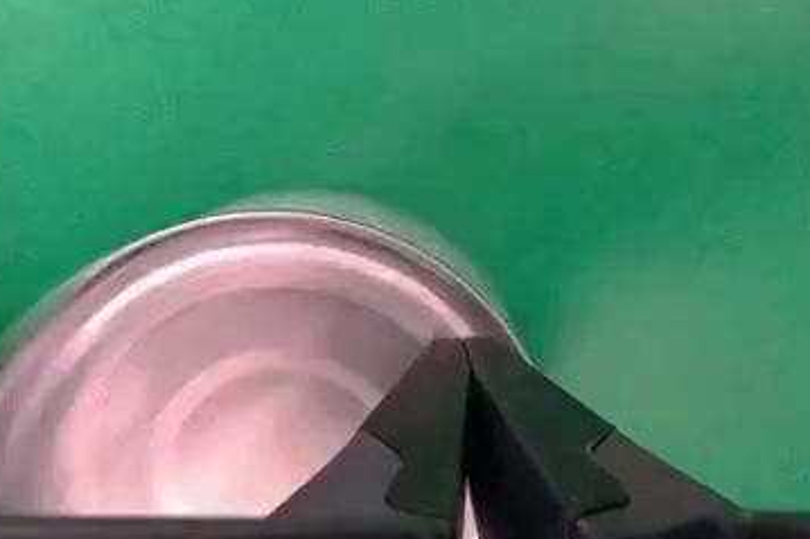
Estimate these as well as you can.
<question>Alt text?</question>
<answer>A dark gripper reaches over a round, shiny metallic object on a green surface.</answer>
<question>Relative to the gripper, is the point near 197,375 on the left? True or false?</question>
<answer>True.</answer>
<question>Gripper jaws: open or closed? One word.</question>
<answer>Closed</answer>
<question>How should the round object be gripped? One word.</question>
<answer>Gently</answer>
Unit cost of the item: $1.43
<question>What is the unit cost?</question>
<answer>$1.43</answer>
